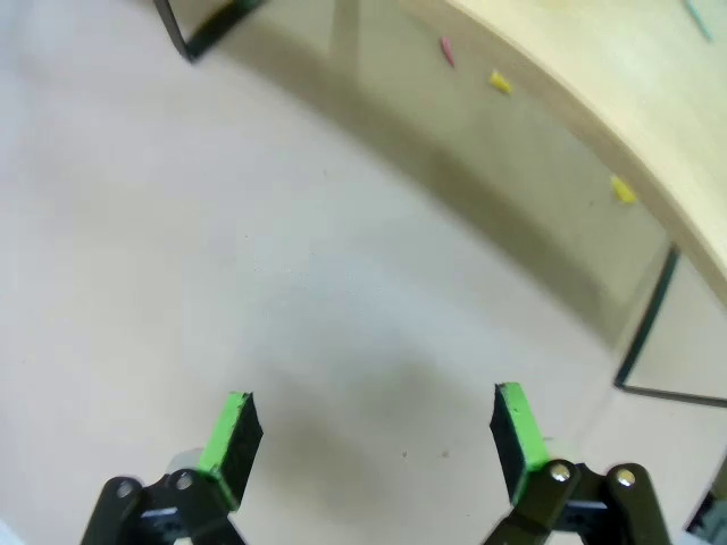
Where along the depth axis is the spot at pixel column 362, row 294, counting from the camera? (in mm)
About 253mm.

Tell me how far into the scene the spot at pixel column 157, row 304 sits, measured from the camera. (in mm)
About 239mm.

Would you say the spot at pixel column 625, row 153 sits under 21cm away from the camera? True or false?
True.

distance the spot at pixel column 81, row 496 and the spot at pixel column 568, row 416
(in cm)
About 35.9cm.

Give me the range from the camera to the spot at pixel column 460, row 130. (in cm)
About 27.1cm.

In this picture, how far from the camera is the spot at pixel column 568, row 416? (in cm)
About 25.8cm.

